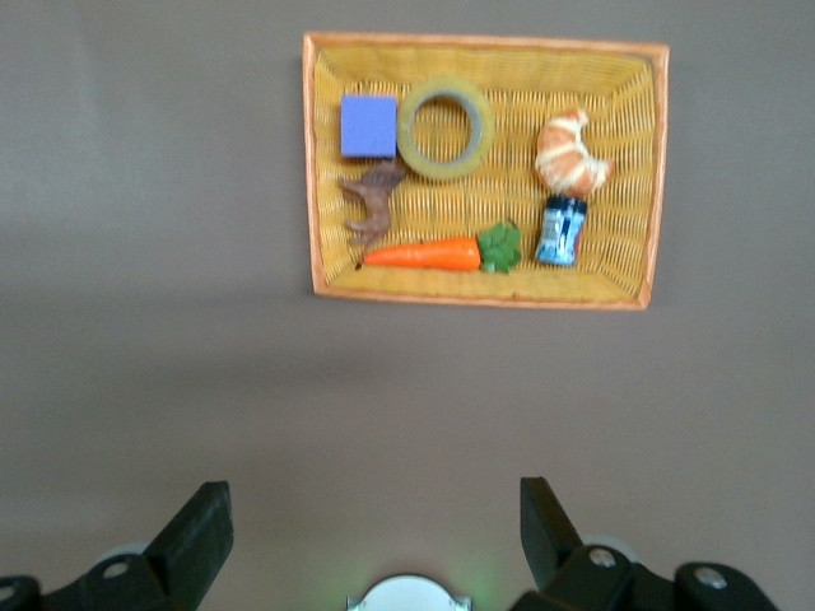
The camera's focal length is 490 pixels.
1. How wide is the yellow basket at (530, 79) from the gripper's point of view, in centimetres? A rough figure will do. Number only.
40
